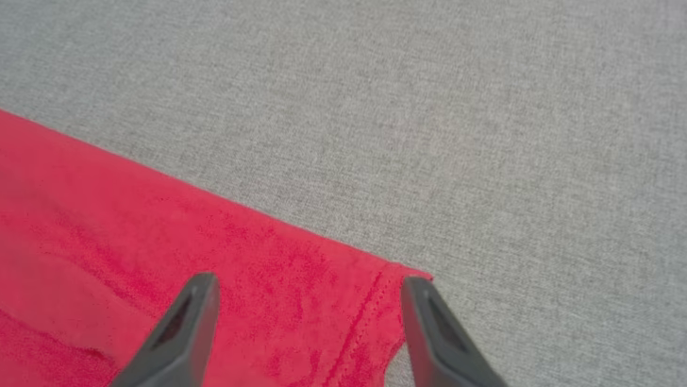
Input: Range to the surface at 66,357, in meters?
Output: Approximately 0.177 meters.
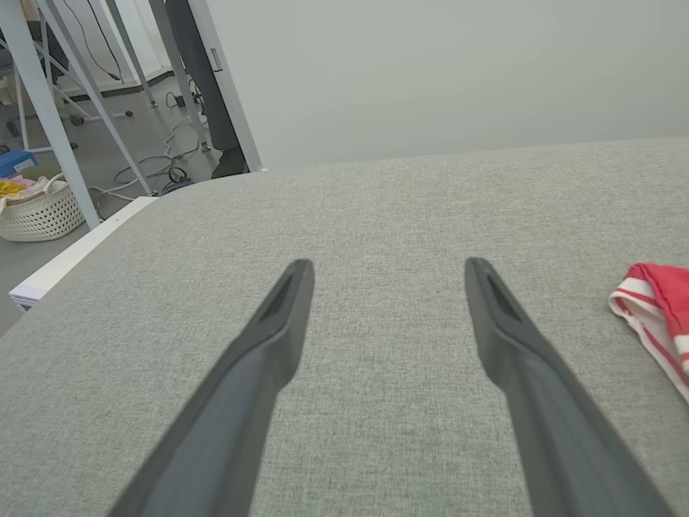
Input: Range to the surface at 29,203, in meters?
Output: Approximately 1.160 meters.
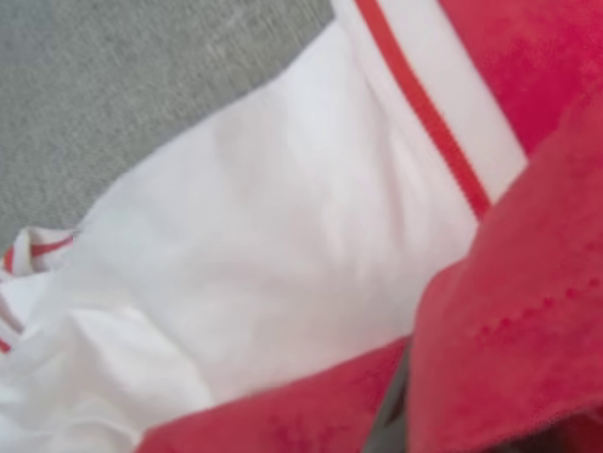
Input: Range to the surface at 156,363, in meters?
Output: Approximately 0.118 meters.
